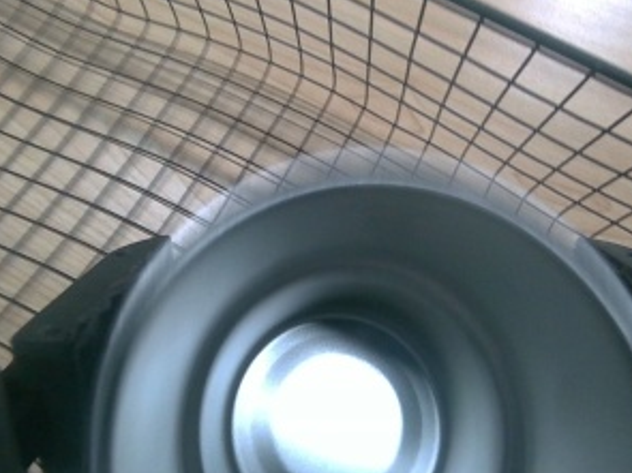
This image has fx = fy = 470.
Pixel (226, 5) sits 19.5 cm from the camera.
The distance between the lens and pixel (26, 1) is 19.5 cm.
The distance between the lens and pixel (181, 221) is 16.2 cm.
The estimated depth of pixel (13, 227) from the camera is 16.2 cm.
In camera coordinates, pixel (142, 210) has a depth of 16.4 cm.
